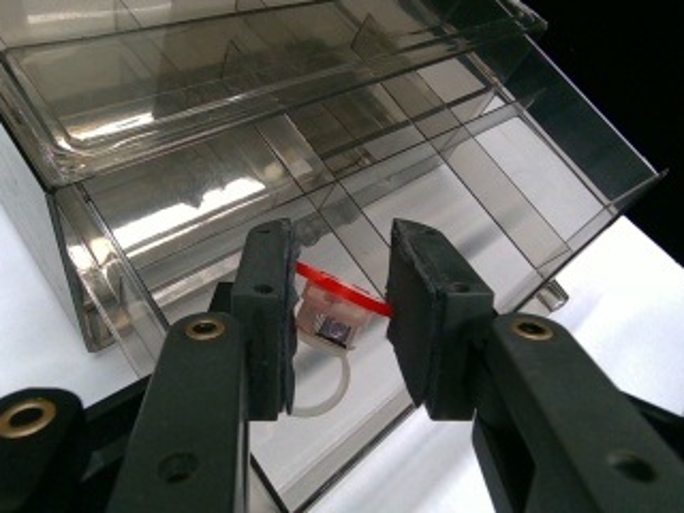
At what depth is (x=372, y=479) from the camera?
191 millimetres

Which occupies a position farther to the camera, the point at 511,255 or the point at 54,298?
the point at 511,255

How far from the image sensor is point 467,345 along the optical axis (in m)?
0.083

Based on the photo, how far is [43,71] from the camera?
0.368ft

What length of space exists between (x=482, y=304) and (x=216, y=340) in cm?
4.5

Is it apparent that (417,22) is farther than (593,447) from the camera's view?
Yes

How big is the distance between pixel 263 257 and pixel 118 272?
3.6cm

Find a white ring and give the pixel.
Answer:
(334, 308)

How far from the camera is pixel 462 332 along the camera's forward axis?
8.3 cm

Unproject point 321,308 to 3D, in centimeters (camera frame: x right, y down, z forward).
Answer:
(-0.5, 1.2, 10.7)

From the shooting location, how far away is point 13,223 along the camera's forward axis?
18.8cm

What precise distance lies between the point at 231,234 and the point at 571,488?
196mm

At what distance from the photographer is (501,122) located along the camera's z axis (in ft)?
0.793

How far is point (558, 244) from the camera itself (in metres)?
0.182

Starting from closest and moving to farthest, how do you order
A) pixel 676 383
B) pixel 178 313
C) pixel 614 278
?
pixel 178 313
pixel 676 383
pixel 614 278

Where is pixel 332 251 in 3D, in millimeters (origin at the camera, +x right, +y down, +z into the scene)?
(-6, -3, 244)

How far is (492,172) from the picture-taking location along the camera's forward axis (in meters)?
0.193

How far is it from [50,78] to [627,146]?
229mm
